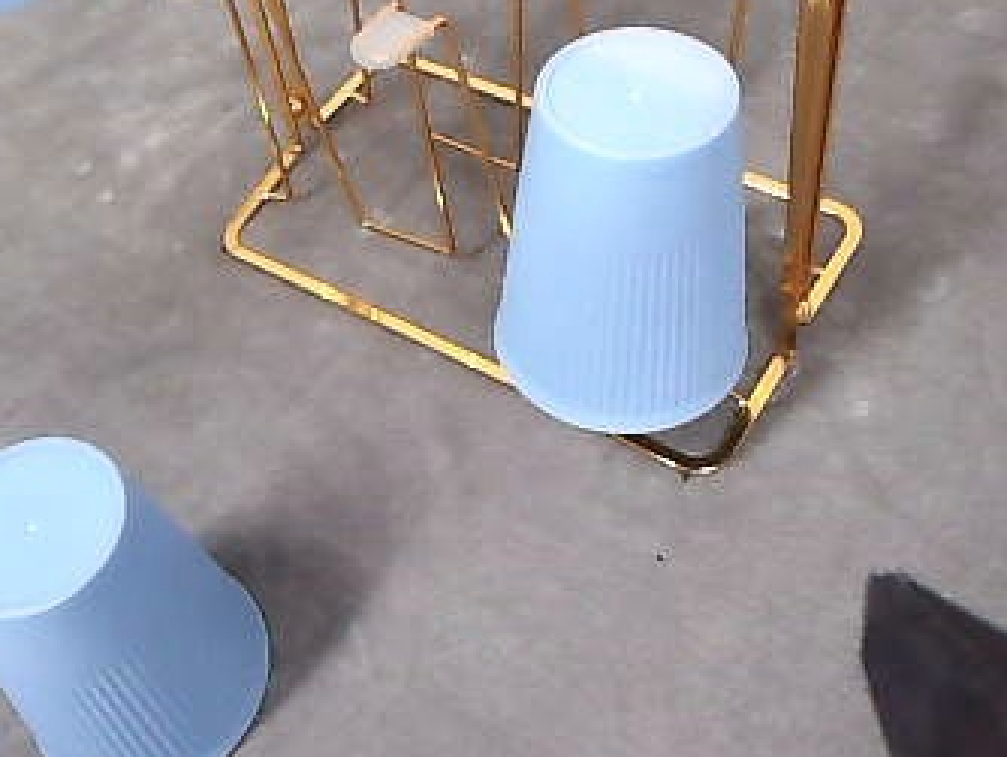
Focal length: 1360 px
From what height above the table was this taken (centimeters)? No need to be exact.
42

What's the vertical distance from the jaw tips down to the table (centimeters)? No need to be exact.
31

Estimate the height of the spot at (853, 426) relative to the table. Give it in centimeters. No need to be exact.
0

